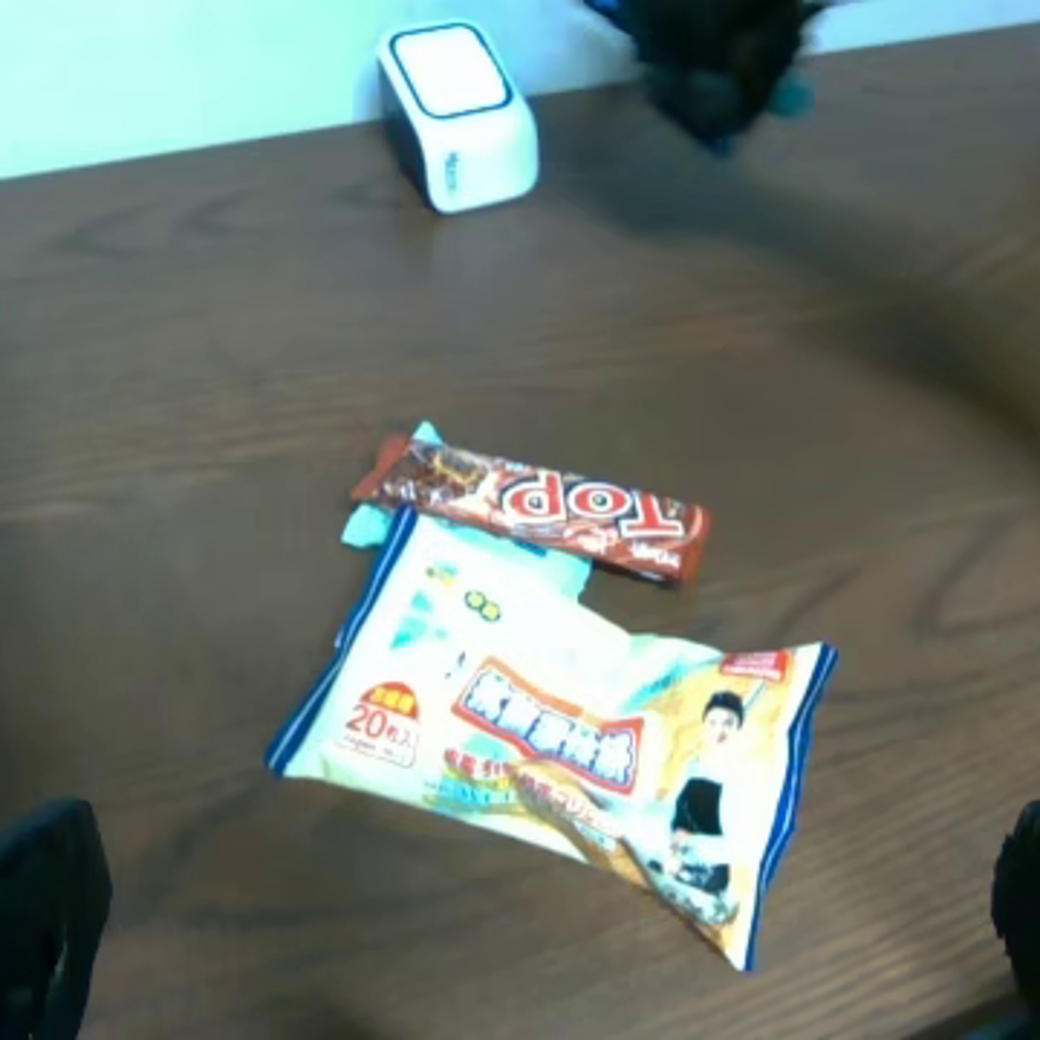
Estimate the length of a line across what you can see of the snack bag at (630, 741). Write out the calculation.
Actual size: about 21.1 cm
Edge pixels: (348, 623), (792, 810)
Size in the image = sqrt((792 - 348)^2 + (810 - 623)^2) = 482 px
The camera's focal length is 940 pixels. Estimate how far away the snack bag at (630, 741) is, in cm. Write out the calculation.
Distance = focal length * actual size / size in the image = 940 * 21.1 / 482 = 41.1 cm
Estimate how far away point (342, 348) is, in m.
0.591
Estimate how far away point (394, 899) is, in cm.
38.7
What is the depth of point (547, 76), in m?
0.803
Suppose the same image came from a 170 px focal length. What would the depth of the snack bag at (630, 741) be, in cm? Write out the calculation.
Distance = focal length * actual size / size in the image = 170 * 21.1 / 482 = 7.4 cm
